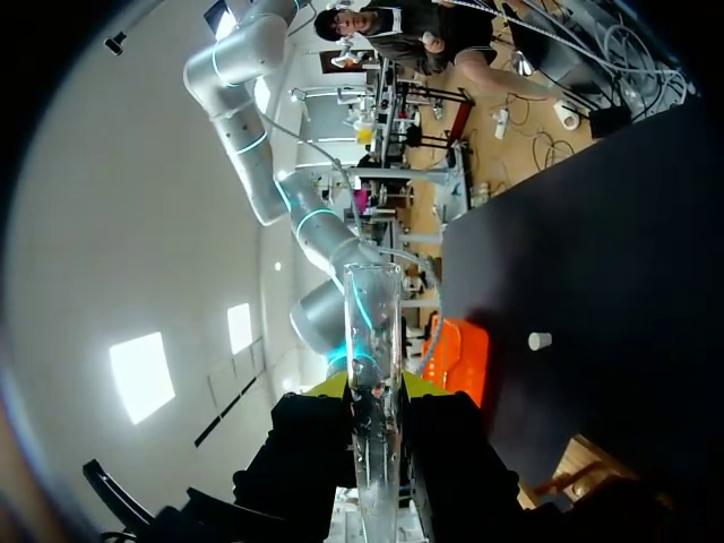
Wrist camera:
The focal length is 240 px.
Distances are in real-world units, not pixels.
Operator: How much distance lies between the point at column 408, row 153 and the point at column 311, row 102, point to point? Roughly is fine. Write numbers in words.
Robot: Three hundred thirteen centimetres.
Operator: Distance from camera: which is greater, the point at column 208, row 326 or the point at column 408, row 153?
Robot: The point at column 408, row 153.
Operator: Distance, the point at column 208, row 326 to the point at column 329, row 105? Roughly is fine. Write numbers in words.
Robot: Five hundred sixty-six centimetres.
Operator: Please verify whether the lens is less than 500 centimetres from the point at column 234, row 242.
Robot: Yep.
Operator: What distance separates the point at column 238, row 195 from the camera? Roughly is fine. Write numbers in words.
Robot: Two hundred seventy-five centimetres.
